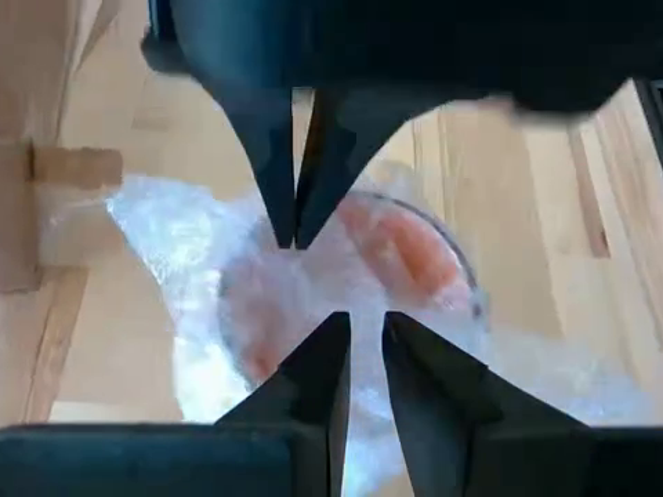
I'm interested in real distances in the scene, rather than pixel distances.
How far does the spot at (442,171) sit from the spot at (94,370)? 24.7 cm.
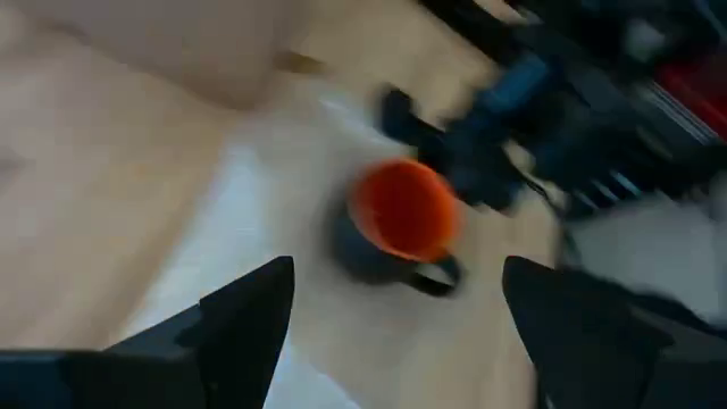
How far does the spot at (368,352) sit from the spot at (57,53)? 38.9 cm.
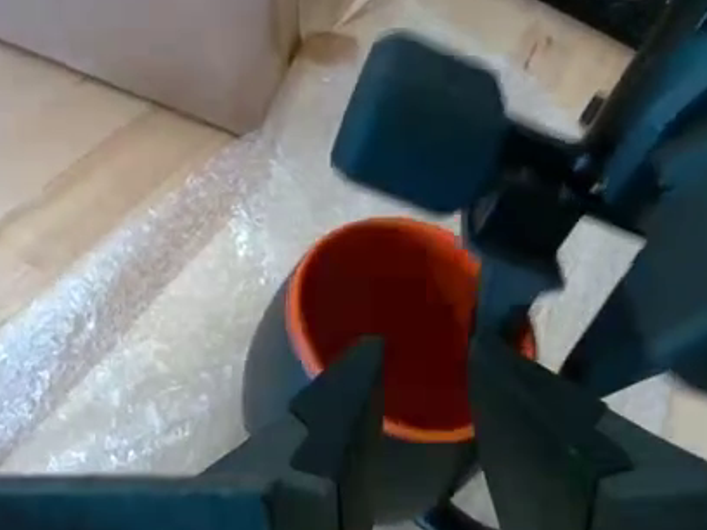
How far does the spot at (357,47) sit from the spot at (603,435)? 43.3 cm.
